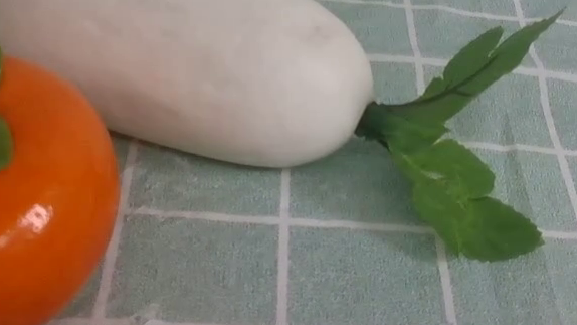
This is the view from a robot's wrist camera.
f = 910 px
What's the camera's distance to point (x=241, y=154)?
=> 27.3 cm
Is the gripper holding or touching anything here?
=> No gripper can be seen
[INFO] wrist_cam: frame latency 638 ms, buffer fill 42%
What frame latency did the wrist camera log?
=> 638 ms
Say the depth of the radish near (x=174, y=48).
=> 25.8 cm
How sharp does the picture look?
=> The picture is a bit soft and grainy, without much crisp detail.
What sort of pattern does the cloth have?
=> It has pale lines crossing in a grid over a muted green background.
